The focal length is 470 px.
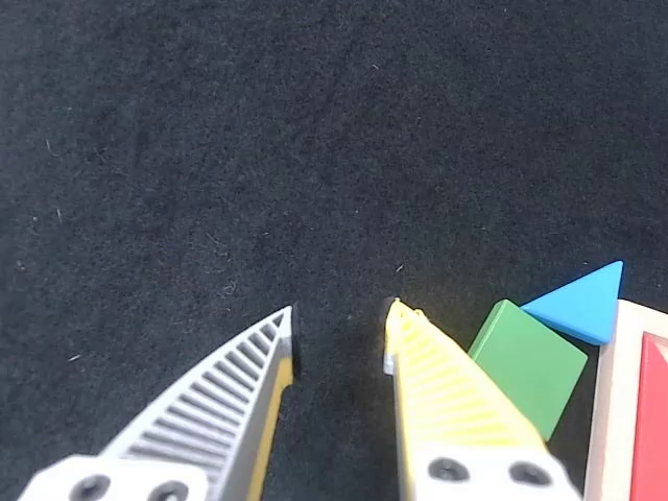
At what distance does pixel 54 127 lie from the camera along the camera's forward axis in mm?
180

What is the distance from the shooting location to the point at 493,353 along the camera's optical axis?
0.531ft

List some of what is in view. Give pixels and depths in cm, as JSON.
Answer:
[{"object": "green square", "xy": [526, 365], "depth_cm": 16.2}]

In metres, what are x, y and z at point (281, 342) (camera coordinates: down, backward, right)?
(0.025, -0.119, -0.010)

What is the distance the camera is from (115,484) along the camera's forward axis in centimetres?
7.3

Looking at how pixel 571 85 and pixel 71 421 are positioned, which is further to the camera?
pixel 571 85

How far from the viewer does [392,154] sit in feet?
0.636

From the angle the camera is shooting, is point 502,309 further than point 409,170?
No

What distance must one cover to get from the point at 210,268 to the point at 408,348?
0.082 meters

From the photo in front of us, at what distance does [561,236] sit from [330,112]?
10.6 centimetres

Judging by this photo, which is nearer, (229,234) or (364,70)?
(229,234)

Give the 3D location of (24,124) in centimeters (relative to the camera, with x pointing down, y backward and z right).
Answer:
(-4.5, -17.8, -11.2)

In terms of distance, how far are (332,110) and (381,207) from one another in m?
0.047

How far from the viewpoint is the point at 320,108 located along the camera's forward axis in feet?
0.646

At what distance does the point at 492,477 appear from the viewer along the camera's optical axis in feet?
0.246

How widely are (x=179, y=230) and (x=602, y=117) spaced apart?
0.188 metres

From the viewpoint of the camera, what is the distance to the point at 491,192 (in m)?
0.193

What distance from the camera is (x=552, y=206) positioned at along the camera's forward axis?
7.66 inches
